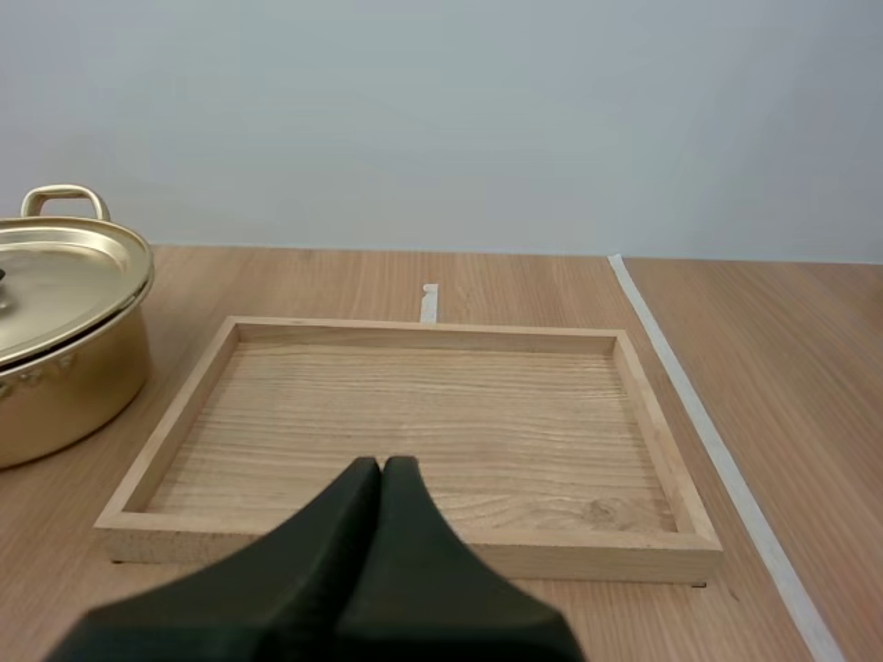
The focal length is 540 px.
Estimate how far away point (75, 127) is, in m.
0.421
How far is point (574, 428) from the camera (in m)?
0.296
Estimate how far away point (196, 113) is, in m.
0.414
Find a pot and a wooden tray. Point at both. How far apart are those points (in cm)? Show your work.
Pot: pixel (77, 275), depth ≈ 29.2 cm
Wooden tray: pixel (534, 428), depth ≈ 29.5 cm
Gap across the image ≈ 26.4 cm
Depth gap = 29.5 - 29.2 = 0.3 cm
Straight-line distance = √(gap across the image² + depth gap²) = √(26.4² + 0.3²) = 26.4 cm
